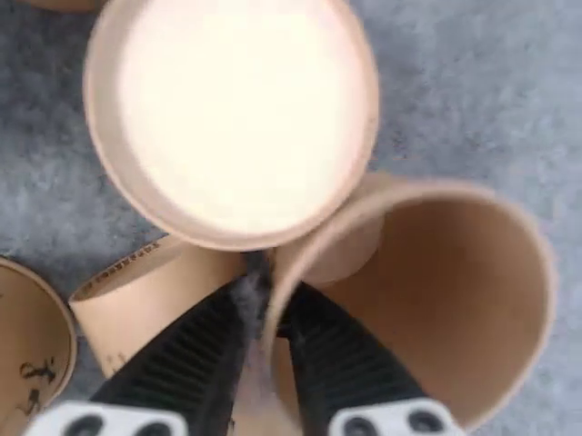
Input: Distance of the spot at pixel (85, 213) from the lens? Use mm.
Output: 153
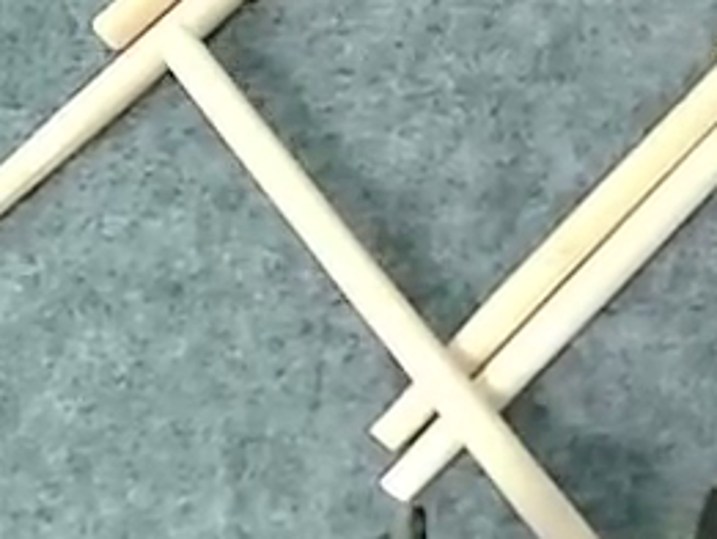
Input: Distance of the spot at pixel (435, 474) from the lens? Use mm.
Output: 162
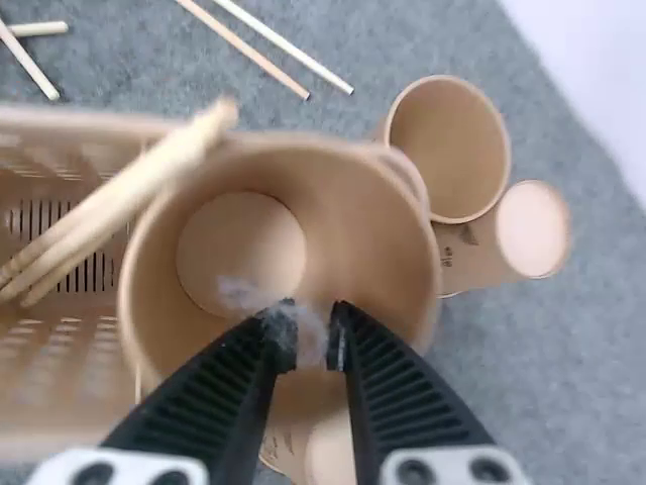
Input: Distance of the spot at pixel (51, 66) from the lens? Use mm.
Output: 248
